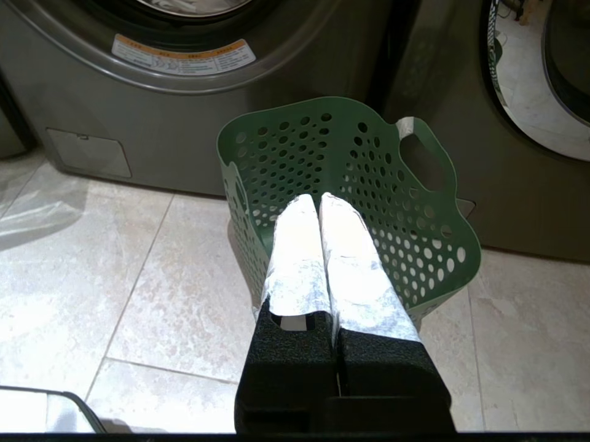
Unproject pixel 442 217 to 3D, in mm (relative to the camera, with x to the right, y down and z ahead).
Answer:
(212, -5, 576)

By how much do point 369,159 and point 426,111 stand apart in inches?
4.70

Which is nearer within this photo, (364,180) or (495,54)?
(495,54)

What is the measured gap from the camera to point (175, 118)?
73.7 cm

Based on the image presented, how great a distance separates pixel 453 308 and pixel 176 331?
547mm

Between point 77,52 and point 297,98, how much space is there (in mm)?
373

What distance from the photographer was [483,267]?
2.865ft

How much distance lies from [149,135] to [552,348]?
2.923 ft

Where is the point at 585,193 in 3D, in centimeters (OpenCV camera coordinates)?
(52.2, -5.0, 71.9)

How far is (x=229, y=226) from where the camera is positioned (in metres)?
0.890

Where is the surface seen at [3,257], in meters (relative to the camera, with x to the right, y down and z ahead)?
(-0.593, 0.074, 0.788)

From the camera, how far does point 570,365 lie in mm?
754

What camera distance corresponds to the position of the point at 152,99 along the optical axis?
70.4 centimetres

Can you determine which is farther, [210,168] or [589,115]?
[210,168]

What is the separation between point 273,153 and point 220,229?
0.845ft

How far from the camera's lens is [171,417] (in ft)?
2.123

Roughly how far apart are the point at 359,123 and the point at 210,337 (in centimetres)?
46.9

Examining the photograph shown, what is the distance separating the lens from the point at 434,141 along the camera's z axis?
0.540 m

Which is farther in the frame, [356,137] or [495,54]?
[356,137]

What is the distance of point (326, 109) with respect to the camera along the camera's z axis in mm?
679

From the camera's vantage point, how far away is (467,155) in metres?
0.691
